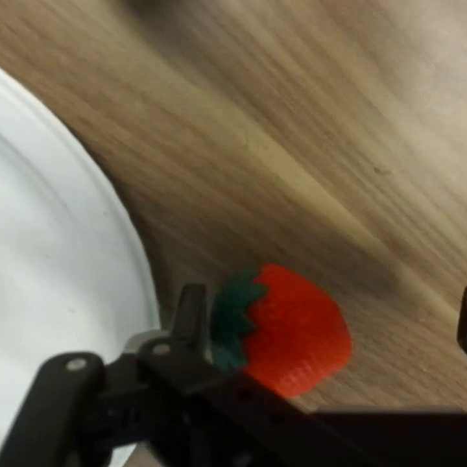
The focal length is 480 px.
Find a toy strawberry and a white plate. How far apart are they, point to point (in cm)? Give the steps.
Toy strawberry: pixel (279, 328), depth ≈ 15.1 cm
White plate: pixel (23, 276), depth ≈ 17.7 cm
Difference across the image ≈ 9.4 cm
Depth difference = 17.7 - 15.1 = 2.6 cm
Total distance = √(difference across the image² + depth difference²) = √(9.4² + 2.6²) = 9.8 cm
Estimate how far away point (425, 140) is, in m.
0.17
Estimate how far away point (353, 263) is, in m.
0.18
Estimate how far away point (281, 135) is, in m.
0.17
